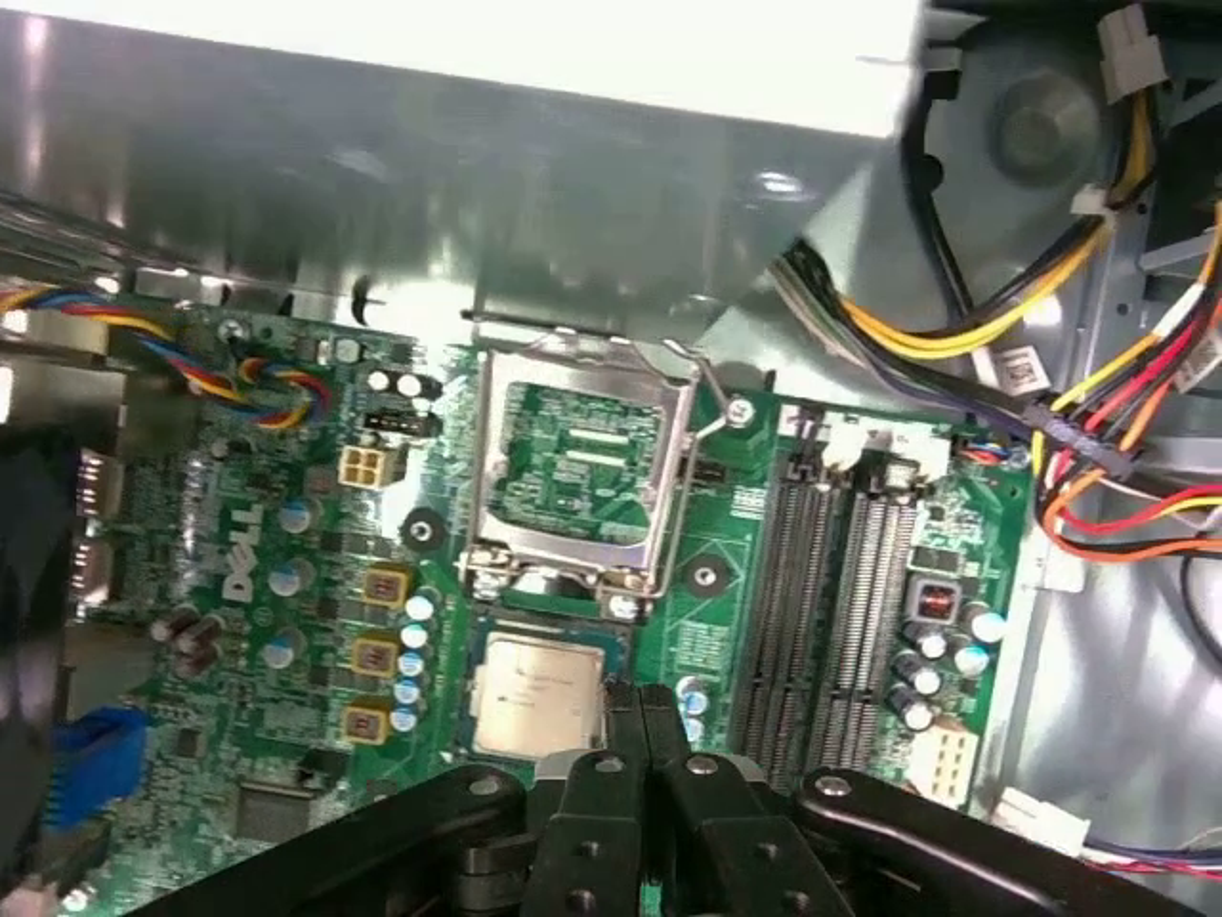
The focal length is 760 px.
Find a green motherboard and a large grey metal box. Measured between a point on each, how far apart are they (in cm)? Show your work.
Green motherboard: at (289, 572), depth ≈ 19.7 cm
Large grey metal box: at (382, 172), depth ≈ 8.2 cm
Gap in the image plane ≈ 8.3 cm
Depth gap = 19.7 - 8.2 = 11.5 cm
Distance = √(gap in the image plane² + depth gap²) = √(8.3² + 11.5²) = 14.2 cm
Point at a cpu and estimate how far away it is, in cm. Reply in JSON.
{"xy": [533, 692], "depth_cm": 19.4}
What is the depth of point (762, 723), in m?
0.195
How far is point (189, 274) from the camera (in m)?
0.203
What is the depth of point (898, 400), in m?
0.198
